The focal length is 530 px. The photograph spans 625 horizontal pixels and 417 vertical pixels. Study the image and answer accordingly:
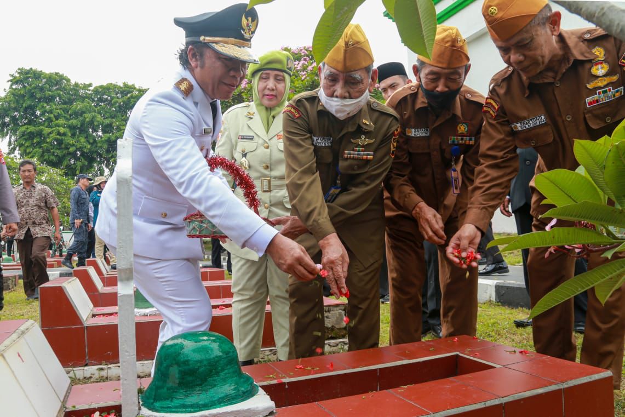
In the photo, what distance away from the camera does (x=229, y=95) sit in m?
2.38

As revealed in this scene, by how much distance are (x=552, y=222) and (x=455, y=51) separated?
148 cm

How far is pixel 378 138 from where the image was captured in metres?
3.05

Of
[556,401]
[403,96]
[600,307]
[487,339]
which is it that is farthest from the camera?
[487,339]

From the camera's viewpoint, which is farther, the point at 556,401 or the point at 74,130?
the point at 74,130

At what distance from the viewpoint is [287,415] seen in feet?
5.23

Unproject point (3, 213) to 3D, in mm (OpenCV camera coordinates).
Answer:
(-3028, 54, 5148)

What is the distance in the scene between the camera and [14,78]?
37.0 m

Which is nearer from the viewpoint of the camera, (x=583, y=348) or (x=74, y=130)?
(x=583, y=348)

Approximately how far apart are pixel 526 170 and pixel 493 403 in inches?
132

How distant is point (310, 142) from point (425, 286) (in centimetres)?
257

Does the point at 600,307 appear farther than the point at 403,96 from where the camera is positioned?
No

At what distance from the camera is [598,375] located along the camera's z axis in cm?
198

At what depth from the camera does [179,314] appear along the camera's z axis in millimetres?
2119

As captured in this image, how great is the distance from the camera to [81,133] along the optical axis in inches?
1409

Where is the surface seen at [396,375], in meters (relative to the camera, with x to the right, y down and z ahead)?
(0.36, 0.71, 2.24)

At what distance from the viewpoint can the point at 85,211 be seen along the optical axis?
977 centimetres

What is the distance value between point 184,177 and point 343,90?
1.25m

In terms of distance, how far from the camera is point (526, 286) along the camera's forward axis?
177 inches

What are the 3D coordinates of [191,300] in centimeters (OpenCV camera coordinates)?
(-49, 37, 214)

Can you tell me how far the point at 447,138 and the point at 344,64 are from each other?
0.85m

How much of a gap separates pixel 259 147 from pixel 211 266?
21.9 ft

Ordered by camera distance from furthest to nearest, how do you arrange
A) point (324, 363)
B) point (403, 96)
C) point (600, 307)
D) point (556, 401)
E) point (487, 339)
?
point (487, 339)
point (403, 96)
point (600, 307)
point (324, 363)
point (556, 401)
